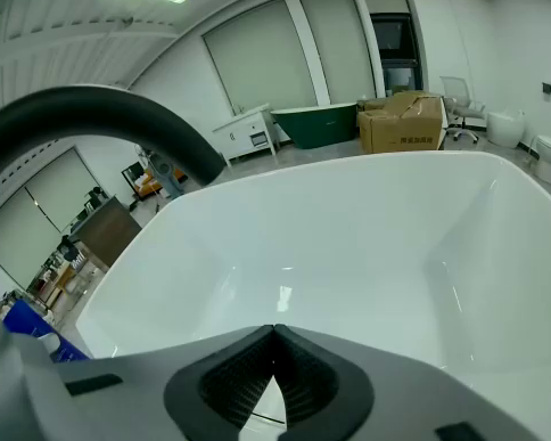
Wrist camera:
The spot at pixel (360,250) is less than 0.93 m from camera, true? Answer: yes
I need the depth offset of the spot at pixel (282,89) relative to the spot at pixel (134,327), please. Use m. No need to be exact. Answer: 2.2
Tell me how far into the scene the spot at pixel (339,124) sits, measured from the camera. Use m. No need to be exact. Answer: 2.2
